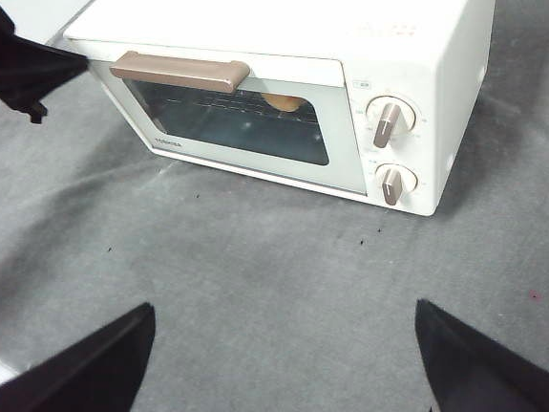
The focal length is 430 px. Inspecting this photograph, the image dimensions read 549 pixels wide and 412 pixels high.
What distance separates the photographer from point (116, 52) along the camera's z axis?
412 mm

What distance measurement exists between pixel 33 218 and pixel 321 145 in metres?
0.416

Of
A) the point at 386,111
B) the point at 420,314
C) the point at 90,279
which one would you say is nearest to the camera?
the point at 420,314

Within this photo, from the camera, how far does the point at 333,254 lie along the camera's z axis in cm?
43.6

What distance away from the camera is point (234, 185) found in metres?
0.527

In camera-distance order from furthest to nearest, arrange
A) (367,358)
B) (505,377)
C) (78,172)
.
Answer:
1. (78,172)
2. (367,358)
3. (505,377)

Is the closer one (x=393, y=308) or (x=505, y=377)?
(x=505, y=377)

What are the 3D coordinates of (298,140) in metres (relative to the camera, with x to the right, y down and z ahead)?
(0.024, -0.066, 0.438)

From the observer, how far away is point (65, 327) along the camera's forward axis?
1.556 feet

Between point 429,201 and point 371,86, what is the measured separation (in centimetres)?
13.3

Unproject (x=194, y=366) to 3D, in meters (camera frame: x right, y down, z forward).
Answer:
(-0.076, 0.152, 0.408)

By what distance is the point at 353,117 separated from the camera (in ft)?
1.107

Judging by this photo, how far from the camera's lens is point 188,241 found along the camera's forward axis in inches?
19.56

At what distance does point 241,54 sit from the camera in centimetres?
33.9

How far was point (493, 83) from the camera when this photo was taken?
1.661 ft

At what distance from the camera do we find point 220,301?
0.441 metres

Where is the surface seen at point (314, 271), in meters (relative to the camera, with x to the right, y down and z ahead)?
(0.040, 0.066, 0.430)

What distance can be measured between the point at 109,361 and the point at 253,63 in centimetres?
28.6

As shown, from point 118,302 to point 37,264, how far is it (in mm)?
143

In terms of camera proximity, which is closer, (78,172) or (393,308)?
(393,308)

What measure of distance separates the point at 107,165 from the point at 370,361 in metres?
0.445

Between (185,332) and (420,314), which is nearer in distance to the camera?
(420,314)

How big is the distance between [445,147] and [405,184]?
0.044 meters
